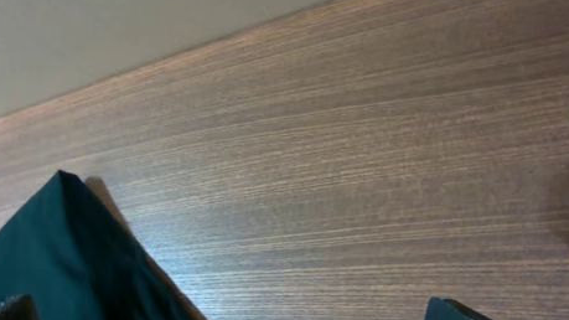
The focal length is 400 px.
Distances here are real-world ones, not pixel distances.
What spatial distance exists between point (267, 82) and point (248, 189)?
0.332ft

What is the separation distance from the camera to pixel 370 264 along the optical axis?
27.5cm

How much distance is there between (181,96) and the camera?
1.292ft

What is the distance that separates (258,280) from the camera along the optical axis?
0.968ft

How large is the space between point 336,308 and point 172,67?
0.286 m

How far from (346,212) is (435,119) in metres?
0.092

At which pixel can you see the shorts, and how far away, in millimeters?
(60, 282), 325 millimeters

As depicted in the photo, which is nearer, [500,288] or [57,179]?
[500,288]

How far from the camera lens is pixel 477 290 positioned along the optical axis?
9.84 inches

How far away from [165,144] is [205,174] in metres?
0.060

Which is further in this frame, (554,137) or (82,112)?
(82,112)

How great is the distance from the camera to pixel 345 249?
0.932 ft

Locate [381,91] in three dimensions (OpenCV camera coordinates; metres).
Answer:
(0.074, -0.053, 0.324)

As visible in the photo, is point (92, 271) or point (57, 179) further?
point (57, 179)

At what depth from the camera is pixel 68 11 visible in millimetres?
348

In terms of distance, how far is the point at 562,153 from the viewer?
26.6 cm

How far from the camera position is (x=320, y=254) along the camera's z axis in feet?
0.946

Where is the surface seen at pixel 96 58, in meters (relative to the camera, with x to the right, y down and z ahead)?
(-0.201, -0.108, 0.411)
